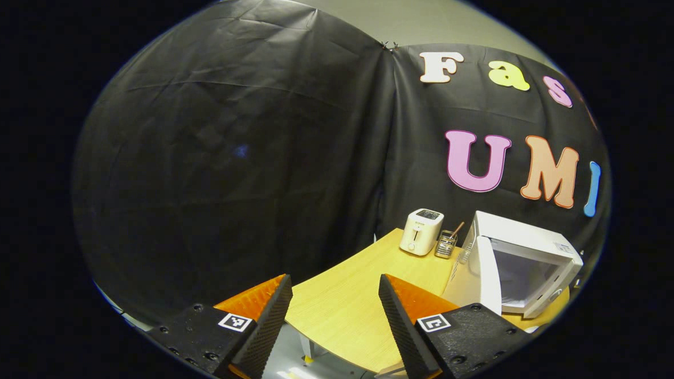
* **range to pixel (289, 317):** 281 mm.
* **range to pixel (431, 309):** 75 mm.
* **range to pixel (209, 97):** 340 mm.
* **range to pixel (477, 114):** 569 mm.
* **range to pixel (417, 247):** 587 mm.
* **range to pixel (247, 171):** 461 mm.
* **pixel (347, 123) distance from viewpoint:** 686 mm.
